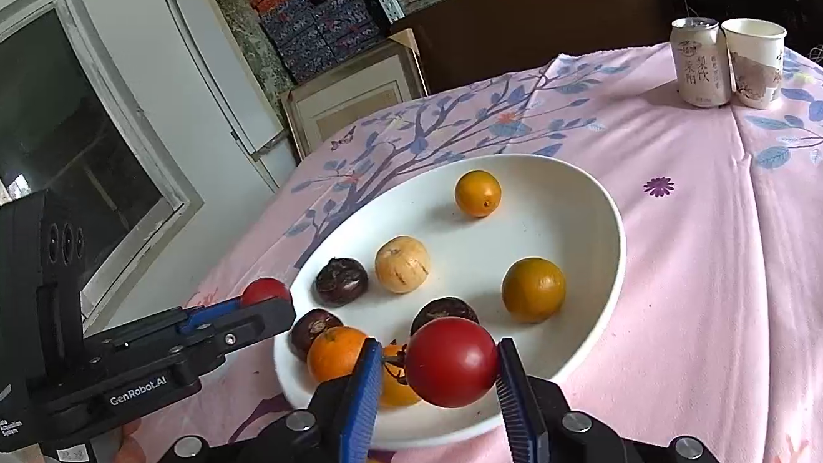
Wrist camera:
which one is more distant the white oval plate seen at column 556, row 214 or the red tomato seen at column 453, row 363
white oval plate

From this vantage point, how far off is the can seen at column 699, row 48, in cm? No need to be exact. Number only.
28

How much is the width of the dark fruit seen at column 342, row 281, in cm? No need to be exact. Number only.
4

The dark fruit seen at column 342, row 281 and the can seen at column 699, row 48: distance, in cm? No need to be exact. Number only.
40

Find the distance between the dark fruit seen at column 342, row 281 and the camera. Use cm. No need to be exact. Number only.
29

